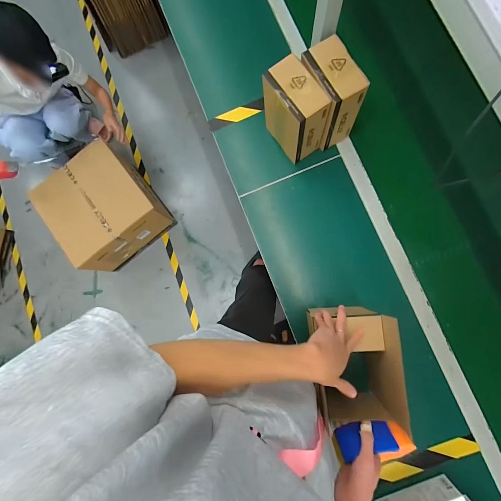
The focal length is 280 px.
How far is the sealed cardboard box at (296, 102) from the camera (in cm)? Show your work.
Edges: (265, 73), (319, 147)
Physical span ≈ 21.8 cm
Apparent span = √((319 - 265)² + (147 - 73)²) = 92 px
Distance = focal length × physical span / apparent span = 280 × 21.8 / 92 = 66.3 cm
